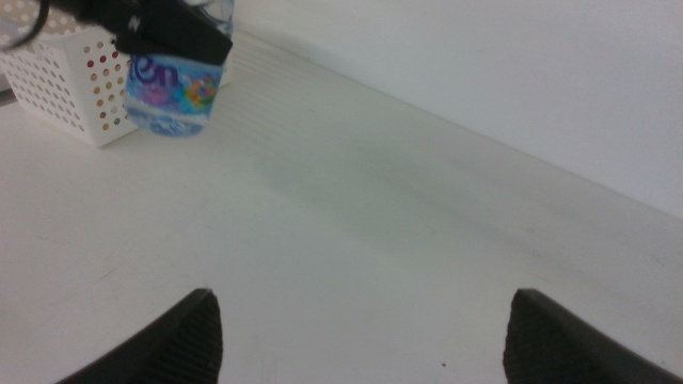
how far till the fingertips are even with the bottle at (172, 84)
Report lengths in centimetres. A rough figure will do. 23 cm
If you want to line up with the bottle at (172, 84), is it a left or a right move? left
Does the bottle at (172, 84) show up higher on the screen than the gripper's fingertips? yes
